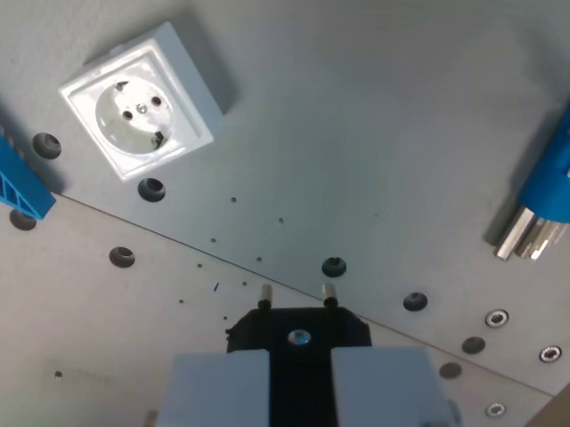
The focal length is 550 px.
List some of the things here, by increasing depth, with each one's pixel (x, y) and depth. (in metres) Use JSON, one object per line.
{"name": "white power socket", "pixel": [145, 103], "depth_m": 0.304}
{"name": "blue plastic part", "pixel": [20, 189], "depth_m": 0.333}
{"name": "blue plastic part", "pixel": [546, 192], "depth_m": 0.345}

